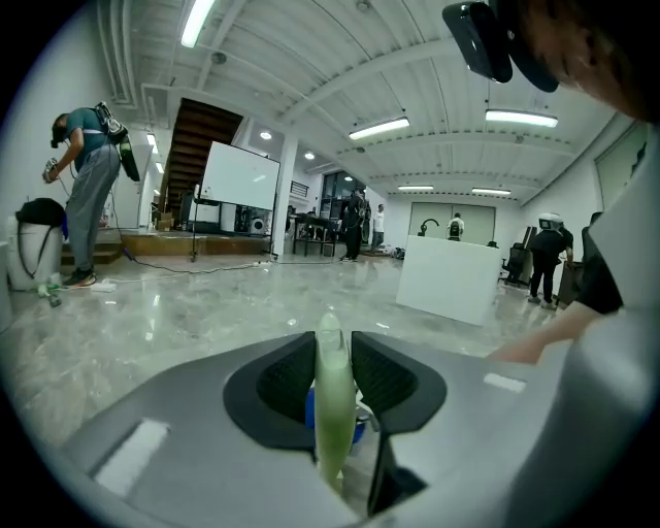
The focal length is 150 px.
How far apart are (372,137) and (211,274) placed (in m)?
4.12

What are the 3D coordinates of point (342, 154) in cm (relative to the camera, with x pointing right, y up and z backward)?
(29.0, 300.8, -394.4)

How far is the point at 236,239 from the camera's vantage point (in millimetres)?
2463

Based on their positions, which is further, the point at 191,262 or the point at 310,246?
the point at 310,246

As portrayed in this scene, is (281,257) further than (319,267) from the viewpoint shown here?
Yes

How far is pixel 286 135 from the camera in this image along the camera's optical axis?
9.128 feet

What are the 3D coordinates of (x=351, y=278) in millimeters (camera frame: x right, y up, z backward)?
(229, -251, -1910)

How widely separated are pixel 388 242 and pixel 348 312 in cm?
629.4

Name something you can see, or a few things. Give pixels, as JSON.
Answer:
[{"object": "green toilet brush", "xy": [331, 403]}]

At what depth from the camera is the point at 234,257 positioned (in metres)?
2.25

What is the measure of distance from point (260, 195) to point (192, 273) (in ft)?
5.55

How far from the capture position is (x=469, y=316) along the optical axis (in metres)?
0.89

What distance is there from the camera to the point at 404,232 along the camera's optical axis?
6162mm

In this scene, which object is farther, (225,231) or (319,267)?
(225,231)

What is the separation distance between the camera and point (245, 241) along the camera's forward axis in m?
2.60

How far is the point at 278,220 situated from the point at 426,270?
2787 mm

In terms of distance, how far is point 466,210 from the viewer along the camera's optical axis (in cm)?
493.1

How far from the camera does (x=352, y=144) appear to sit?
3516 millimetres
